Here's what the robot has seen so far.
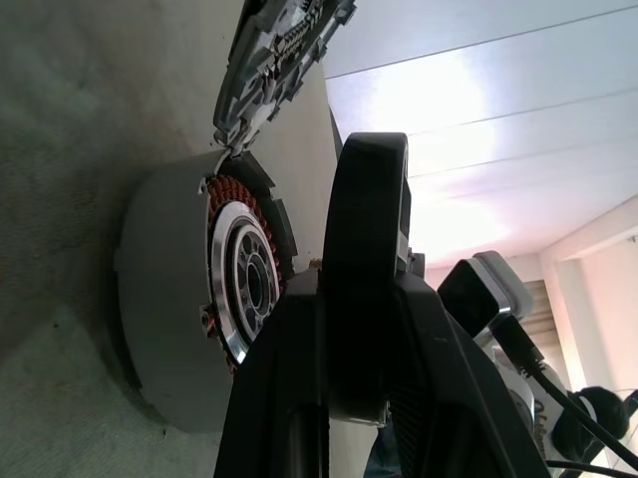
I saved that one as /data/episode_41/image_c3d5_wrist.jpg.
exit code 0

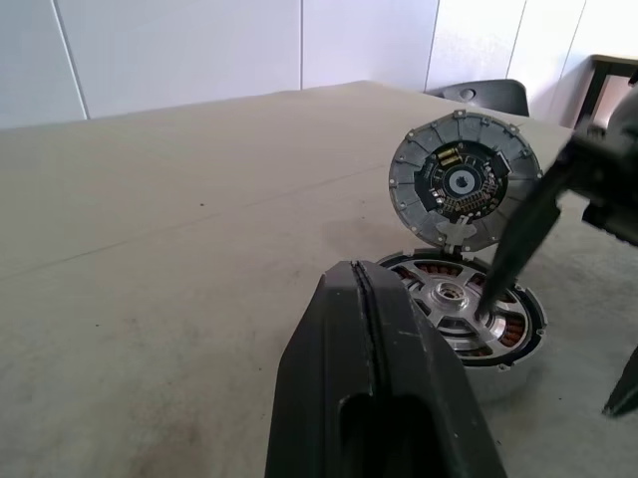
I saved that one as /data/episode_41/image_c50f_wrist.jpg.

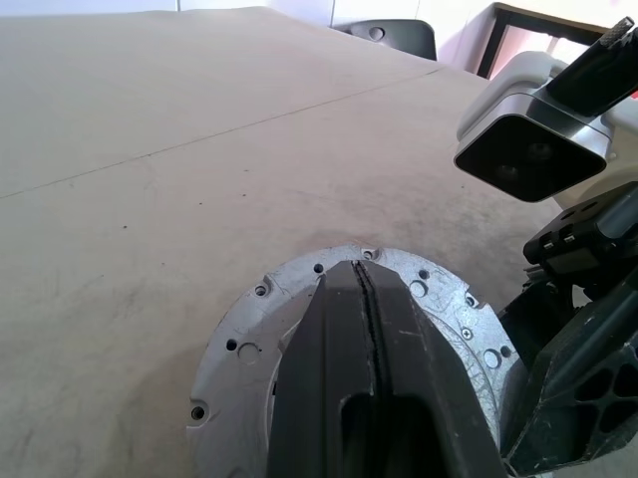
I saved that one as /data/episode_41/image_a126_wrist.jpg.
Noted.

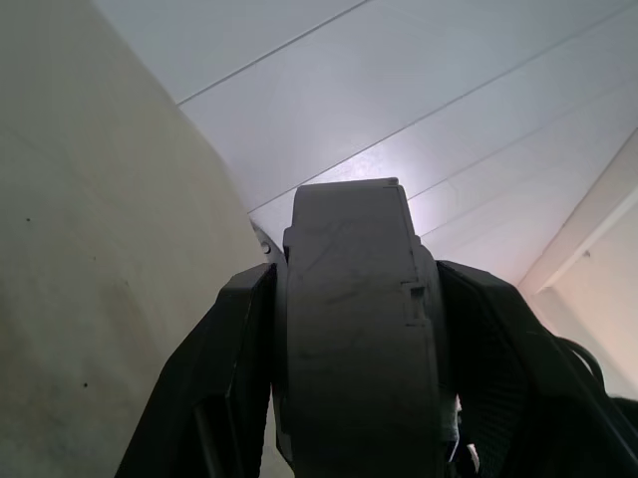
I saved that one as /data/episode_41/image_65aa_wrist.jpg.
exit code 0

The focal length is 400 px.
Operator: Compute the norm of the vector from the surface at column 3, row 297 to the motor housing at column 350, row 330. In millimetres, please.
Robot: 148
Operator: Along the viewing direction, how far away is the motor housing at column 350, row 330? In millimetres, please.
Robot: 77
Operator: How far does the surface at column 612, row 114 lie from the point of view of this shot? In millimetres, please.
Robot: 969
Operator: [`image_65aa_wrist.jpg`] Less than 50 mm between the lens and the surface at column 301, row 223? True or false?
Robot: false
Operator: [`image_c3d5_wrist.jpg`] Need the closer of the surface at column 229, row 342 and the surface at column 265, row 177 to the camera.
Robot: surface at column 229, row 342
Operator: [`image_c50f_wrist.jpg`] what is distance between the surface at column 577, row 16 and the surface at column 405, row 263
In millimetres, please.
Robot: 1322
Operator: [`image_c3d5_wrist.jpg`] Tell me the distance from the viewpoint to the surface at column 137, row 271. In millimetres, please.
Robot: 102
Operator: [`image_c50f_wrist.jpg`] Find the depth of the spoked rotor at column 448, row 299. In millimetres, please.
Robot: 182
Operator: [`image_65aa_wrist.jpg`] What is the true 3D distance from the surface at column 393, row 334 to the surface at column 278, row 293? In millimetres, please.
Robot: 31
